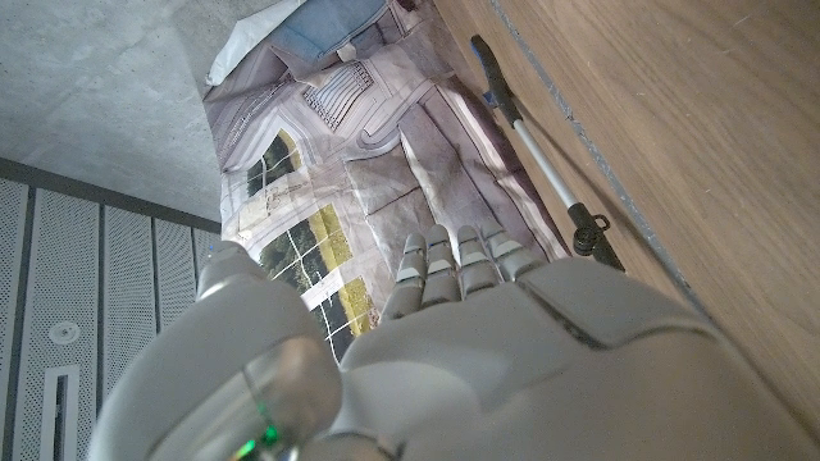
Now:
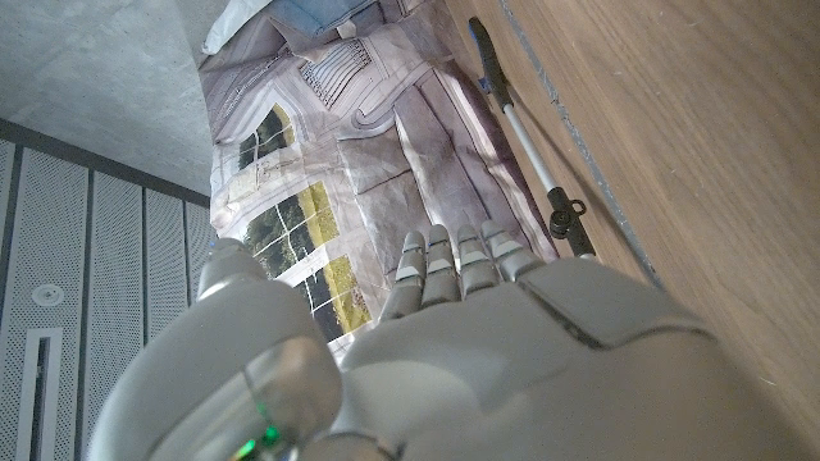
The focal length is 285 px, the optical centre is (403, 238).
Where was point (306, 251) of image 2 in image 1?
[320, 275]
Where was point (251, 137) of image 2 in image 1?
[258, 163]
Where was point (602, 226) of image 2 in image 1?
[628, 240]
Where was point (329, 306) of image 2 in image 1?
[347, 330]
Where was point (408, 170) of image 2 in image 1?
[416, 188]
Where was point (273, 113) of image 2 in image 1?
[279, 138]
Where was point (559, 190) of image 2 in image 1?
[580, 206]
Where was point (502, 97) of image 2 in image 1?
[511, 113]
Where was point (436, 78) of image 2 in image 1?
[439, 95]
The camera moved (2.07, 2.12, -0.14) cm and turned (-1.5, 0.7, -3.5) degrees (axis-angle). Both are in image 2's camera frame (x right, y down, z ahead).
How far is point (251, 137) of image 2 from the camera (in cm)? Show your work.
In image 1: (258, 163)
Lens distortion: small, but non-square pixels can throw off triangulation
Depth by eye ~ 90.5 cm
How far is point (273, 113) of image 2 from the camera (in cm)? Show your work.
In image 1: (279, 138)
Lens distortion: small, but non-square pixels can throw off triangulation
Depth by eye ~ 87.0 cm
